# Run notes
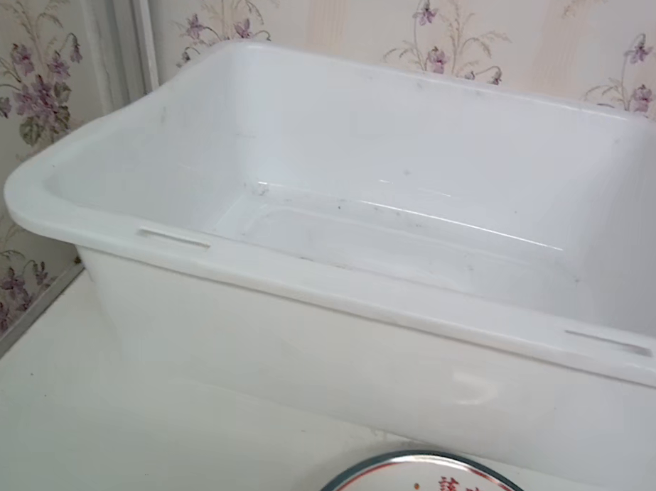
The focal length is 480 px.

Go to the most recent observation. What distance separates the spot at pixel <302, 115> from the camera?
Roughly 50.8 cm
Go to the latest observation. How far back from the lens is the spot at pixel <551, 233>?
Roughly 49.0 cm
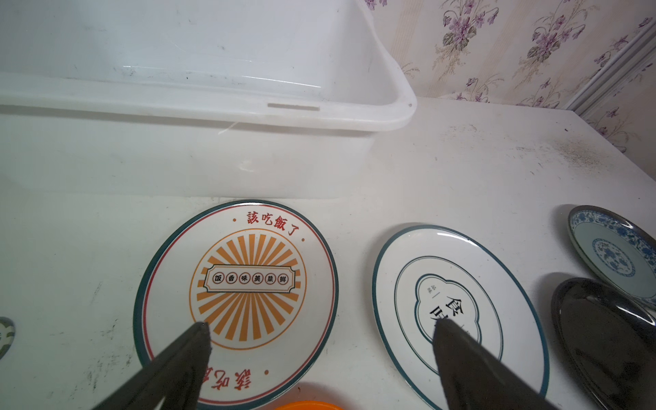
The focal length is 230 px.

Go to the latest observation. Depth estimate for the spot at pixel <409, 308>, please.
Roughly 23.9 cm
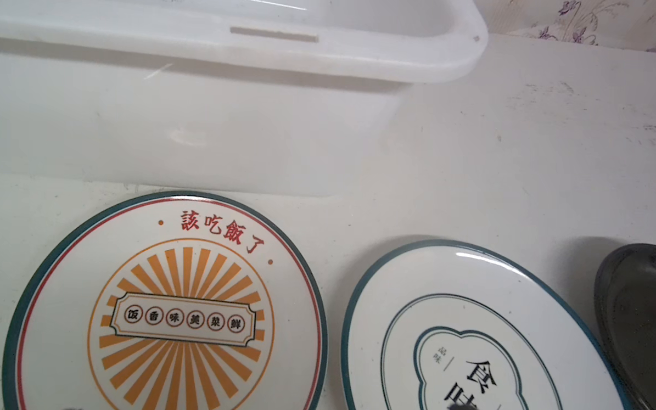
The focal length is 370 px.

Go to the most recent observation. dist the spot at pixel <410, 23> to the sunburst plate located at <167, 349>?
Roughly 23.7 cm
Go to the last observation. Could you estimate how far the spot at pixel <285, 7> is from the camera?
Roughly 43.1 cm
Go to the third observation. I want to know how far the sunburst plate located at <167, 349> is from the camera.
Roughly 20.3 cm
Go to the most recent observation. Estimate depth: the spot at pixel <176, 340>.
Roughly 20.6 cm
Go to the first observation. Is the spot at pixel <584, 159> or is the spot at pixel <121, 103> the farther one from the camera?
The spot at pixel <121, 103>
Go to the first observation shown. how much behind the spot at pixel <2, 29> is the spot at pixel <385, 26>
Roughly 9.7 cm
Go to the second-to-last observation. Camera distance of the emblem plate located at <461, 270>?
Roughly 27.3 cm
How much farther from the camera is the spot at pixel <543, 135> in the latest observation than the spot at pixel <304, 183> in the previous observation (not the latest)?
15.3 cm
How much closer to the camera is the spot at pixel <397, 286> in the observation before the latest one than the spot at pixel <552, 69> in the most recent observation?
26.2 cm
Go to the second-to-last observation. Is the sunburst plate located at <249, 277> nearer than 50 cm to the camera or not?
Yes
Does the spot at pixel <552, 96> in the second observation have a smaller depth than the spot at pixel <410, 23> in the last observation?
No
